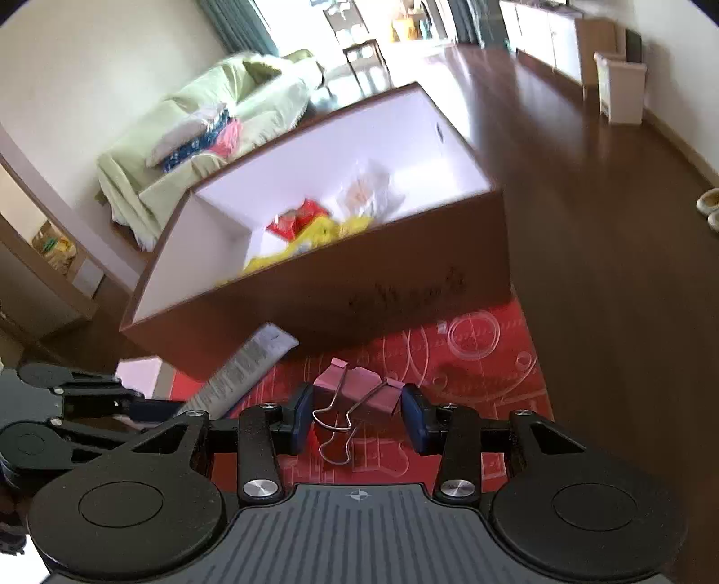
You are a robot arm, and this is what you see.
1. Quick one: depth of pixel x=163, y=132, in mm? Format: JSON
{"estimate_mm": 1636}
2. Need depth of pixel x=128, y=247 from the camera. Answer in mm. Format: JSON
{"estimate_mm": 1691}
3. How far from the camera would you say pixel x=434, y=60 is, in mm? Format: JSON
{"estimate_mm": 2678}
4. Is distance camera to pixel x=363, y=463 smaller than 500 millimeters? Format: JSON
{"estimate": true}
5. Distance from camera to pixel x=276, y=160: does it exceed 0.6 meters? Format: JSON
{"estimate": false}
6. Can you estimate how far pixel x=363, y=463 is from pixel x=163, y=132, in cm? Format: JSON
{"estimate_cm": 224}
